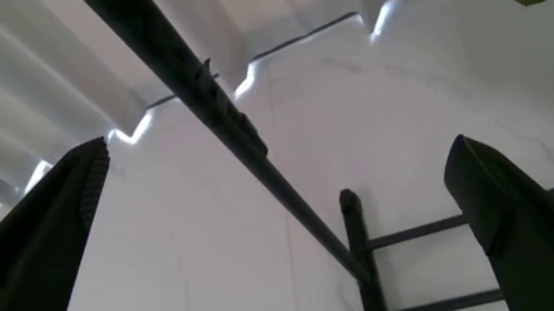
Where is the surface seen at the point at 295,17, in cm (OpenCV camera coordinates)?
(4.9, -38.5, 124.9)

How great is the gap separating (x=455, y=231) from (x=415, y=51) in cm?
47.8

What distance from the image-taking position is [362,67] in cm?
115.6

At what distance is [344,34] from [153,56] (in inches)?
37.67

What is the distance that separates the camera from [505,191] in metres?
0.186

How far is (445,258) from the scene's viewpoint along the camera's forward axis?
2.687 ft

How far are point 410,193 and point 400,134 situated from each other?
5.83 inches

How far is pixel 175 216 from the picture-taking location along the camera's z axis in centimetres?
115.2

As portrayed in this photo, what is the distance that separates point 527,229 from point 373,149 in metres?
0.846

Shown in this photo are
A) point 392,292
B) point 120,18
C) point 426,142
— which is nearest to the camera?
point 120,18

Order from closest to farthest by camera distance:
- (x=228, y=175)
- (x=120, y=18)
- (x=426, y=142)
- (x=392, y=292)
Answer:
1. (x=120, y=18)
2. (x=392, y=292)
3. (x=426, y=142)
4. (x=228, y=175)

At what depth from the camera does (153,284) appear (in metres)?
1.065

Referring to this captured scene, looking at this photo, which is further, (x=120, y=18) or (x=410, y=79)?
(x=410, y=79)

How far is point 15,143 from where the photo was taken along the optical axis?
1387mm

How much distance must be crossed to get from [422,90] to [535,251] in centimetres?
92.1

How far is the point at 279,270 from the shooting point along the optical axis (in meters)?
0.944

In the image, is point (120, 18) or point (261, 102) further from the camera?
point (261, 102)

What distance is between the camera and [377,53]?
116.0cm

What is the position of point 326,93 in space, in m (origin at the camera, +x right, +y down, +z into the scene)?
(0.126, -0.159, 1.159)

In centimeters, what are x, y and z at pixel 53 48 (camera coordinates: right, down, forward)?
(-61.4, -29.5, 117.8)

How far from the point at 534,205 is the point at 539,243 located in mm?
19

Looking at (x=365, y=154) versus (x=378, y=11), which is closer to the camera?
(x=365, y=154)

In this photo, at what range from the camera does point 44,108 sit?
127.1cm
